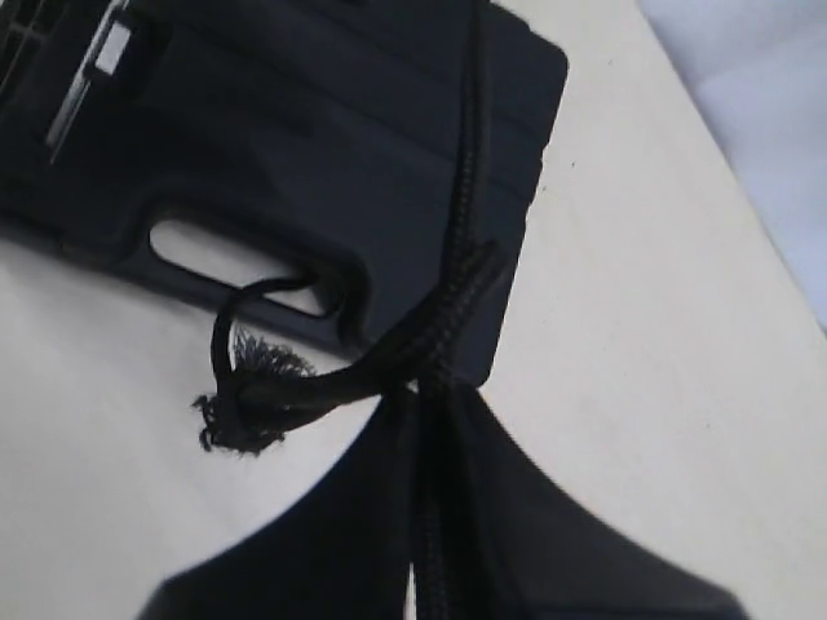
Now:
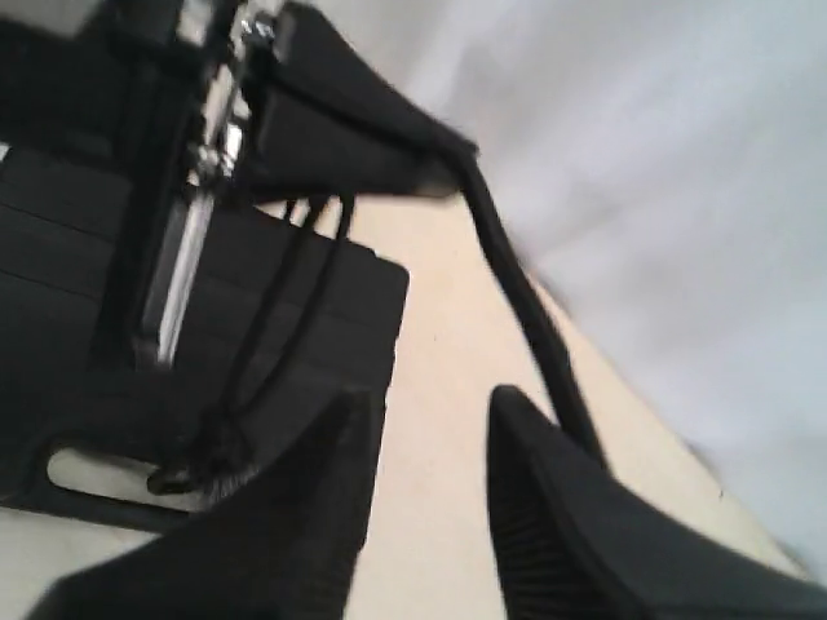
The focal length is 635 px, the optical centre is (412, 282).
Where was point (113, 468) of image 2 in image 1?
[218, 252]
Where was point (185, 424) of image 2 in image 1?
[305, 205]
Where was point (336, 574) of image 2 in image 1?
on the gripper
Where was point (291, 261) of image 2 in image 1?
[432, 24]
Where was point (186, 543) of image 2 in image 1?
on the gripper
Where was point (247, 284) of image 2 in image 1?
[380, 45]
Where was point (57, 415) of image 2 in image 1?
[160, 173]
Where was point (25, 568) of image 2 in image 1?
[124, 348]
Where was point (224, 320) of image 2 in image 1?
[351, 87]
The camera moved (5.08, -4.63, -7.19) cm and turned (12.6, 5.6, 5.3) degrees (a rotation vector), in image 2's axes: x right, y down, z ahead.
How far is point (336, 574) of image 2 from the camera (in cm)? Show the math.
In image 1: it moves with the camera, so can't triangulate
Estimated depth ≈ 8.0 cm
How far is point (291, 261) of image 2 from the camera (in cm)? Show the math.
In image 1: (432, 24)
Lens distortion: small
With the camera's turn undone = (432, 24) rotated by (-12.6, -5.6, -5.3) degrees = (354, 177)
Disparity in y = 177 − 261 = -84 px
Pixels from centre = 177 − 282 = -105 px
Depth = (focal length × move down − pixels from centre × move ahead) ÷ disparity = (635 × (-4.63) − (-105) × (-7.19)) ÷ (-84) = (-2940.05 − 754.95) ÷ (-84) = -3695 ÷ (-84) = 44.0 cm
